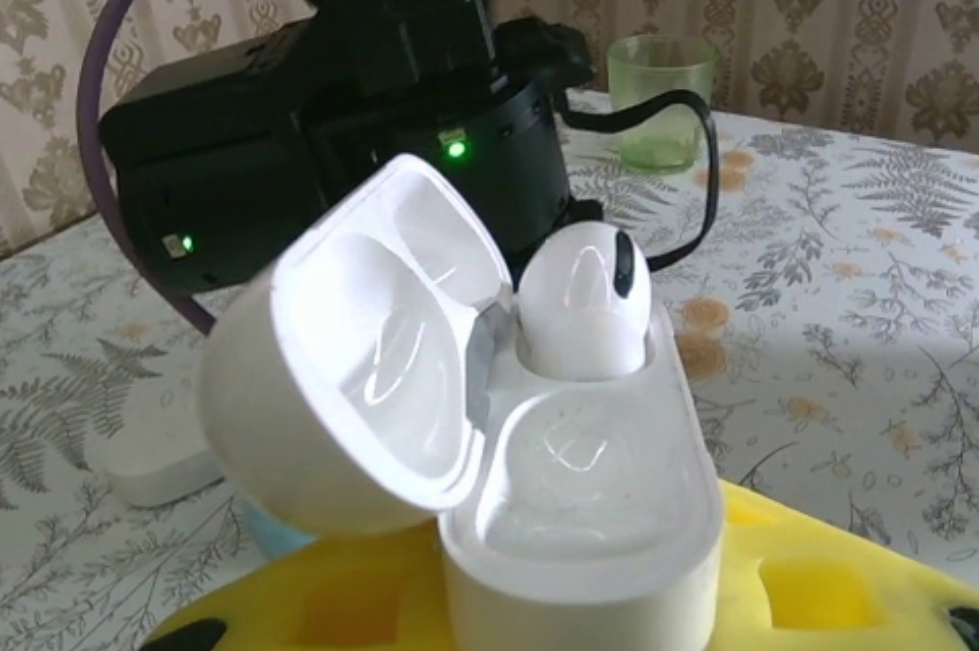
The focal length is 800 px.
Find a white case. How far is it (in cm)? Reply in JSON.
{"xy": [570, 493], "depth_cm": 6.0}
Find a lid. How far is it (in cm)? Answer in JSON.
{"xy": [349, 361], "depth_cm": 5.9}
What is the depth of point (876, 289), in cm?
48.3
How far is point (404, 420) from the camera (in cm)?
6.0
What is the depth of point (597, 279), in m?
0.08
